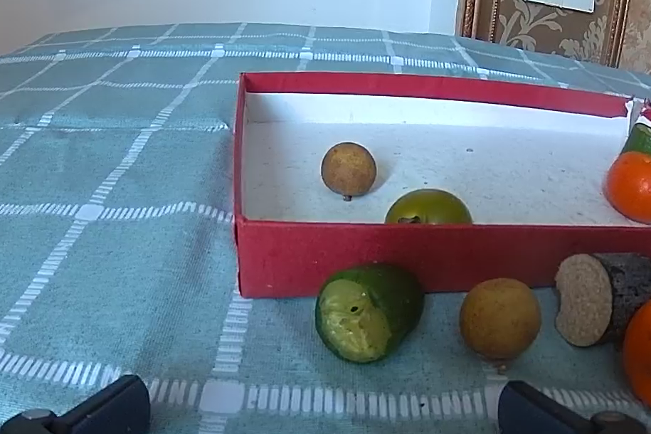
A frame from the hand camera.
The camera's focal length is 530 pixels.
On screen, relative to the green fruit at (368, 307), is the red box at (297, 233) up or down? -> up
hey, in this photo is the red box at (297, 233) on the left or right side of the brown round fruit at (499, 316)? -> left
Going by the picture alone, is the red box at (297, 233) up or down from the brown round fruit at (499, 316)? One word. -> up
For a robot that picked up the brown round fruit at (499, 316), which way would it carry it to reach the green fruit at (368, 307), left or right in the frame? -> left
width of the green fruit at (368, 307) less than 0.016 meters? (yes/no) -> no
